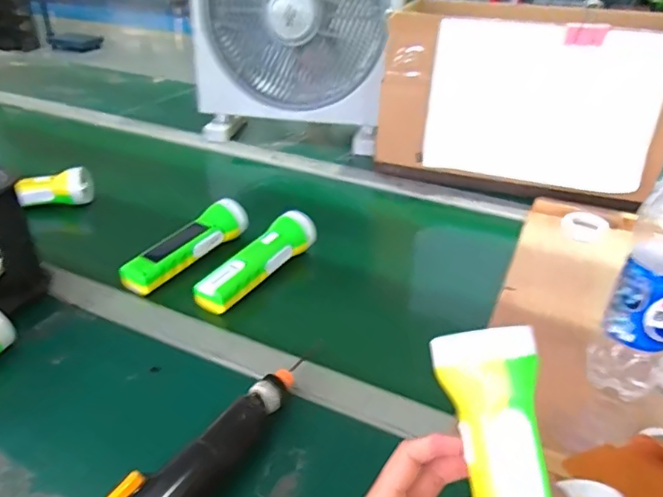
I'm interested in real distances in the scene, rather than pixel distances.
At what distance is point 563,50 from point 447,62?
154 mm

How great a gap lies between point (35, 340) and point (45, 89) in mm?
935

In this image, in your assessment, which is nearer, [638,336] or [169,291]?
[638,336]

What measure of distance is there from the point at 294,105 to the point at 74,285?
2.069 feet

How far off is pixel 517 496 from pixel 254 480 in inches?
9.02

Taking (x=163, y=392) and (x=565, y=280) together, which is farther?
(x=565, y=280)

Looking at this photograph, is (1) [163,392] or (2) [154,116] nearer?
(1) [163,392]

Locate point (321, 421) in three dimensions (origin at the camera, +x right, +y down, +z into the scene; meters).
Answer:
(-0.009, 0.149, 0.462)

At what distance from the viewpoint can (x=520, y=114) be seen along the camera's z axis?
78.5cm

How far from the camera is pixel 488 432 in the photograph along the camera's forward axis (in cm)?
26.3

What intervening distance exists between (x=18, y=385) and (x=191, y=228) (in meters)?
0.277

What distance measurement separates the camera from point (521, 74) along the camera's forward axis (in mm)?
755

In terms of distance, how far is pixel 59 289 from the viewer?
2.070 ft

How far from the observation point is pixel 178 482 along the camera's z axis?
0.385 metres

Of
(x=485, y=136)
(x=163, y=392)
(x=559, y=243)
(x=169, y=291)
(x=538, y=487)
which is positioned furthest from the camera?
(x=485, y=136)

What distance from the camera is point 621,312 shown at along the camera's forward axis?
453 millimetres

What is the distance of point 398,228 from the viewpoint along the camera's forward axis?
2.945 ft

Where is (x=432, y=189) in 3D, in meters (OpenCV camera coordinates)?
(0.165, -0.097, 0.880)

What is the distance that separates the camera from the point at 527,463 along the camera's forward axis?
259 mm

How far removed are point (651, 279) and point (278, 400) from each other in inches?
12.64

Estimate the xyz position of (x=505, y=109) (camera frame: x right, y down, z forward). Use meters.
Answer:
(0.255, -0.203, 0.786)

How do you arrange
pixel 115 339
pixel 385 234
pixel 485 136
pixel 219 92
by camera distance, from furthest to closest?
1. pixel 219 92
2. pixel 385 234
3. pixel 485 136
4. pixel 115 339

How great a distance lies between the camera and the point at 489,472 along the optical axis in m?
0.262
